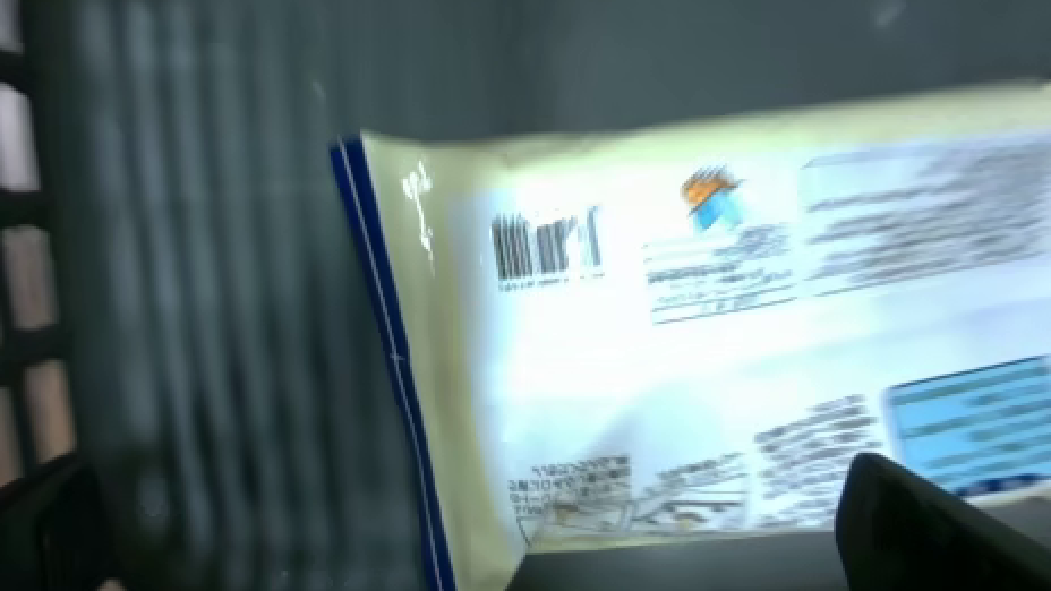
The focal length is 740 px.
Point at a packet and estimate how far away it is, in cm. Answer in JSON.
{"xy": [705, 304], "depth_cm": 20.7}
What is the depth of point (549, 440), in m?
0.21
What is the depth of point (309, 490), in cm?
22.2
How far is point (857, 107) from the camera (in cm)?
21.5
